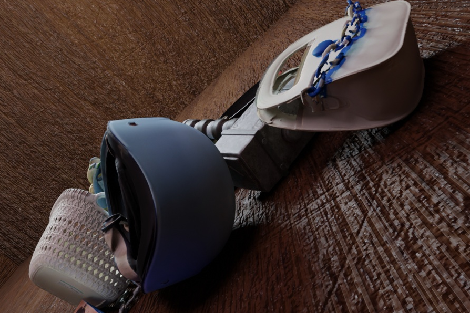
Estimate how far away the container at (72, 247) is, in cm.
82.2
